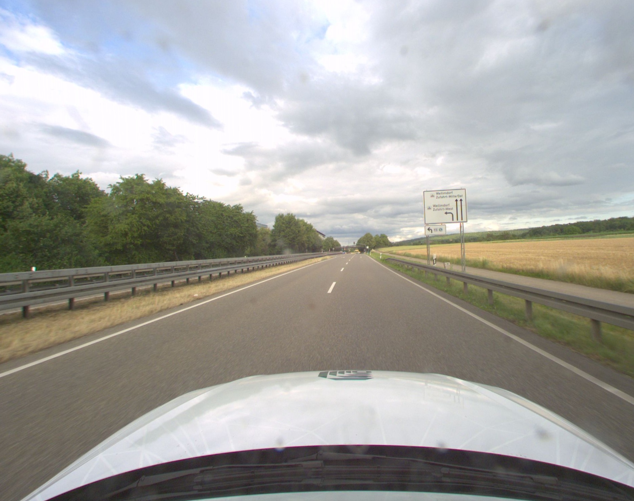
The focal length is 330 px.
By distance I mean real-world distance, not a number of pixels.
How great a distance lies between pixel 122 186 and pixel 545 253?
4317 cm

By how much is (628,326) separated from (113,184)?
35823mm

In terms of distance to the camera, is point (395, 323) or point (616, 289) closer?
point (395, 323)

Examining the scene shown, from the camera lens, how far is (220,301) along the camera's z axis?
1001cm

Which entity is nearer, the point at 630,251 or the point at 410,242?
the point at 410,242

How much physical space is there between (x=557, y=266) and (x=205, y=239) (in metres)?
42.4

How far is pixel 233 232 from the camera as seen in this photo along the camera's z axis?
52.1 meters

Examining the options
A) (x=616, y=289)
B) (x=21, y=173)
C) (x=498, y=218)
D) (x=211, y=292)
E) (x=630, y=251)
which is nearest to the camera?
(x=211, y=292)

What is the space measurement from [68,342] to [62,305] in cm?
564

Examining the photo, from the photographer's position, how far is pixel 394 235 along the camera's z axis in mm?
19493

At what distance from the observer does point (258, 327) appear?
6574mm

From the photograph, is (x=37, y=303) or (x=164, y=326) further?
(x=37, y=303)

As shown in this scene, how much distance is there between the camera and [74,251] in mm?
26307

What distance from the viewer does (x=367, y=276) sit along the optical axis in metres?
17.8

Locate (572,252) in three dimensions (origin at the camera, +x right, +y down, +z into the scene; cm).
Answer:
(2666, 19, 3195)

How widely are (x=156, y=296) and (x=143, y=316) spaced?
451cm

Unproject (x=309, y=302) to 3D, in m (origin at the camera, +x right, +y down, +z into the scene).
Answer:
(-0.16, 1.47, 9.37)

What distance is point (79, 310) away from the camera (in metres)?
9.80

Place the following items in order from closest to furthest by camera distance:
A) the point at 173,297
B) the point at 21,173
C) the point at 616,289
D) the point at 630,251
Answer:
the point at 173,297 → the point at 616,289 → the point at 630,251 → the point at 21,173

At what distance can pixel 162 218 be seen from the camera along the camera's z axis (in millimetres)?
33304

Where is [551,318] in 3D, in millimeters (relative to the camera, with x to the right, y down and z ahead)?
(5301, 1515, 6968)

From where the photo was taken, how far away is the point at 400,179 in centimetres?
1903

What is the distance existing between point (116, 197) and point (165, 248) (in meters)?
11.2
